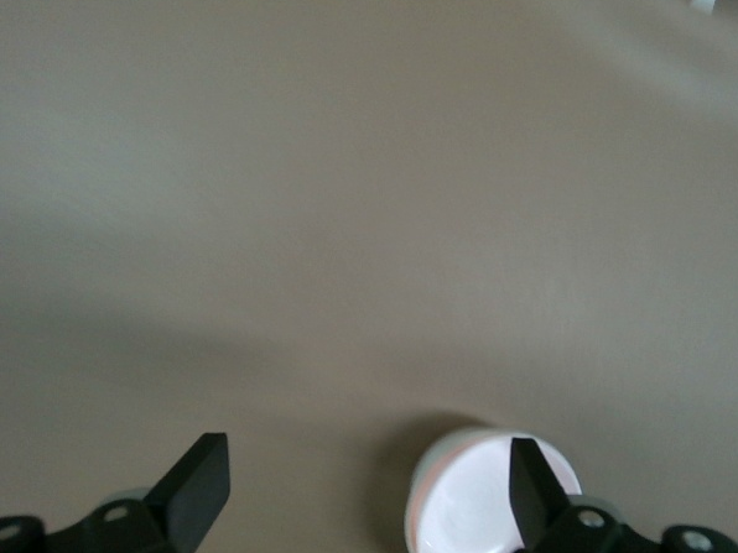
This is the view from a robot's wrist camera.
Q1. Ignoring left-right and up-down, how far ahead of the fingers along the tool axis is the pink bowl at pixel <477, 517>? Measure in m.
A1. 0.153

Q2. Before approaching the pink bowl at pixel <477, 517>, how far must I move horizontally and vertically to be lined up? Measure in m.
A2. right 0.063; down 0.112

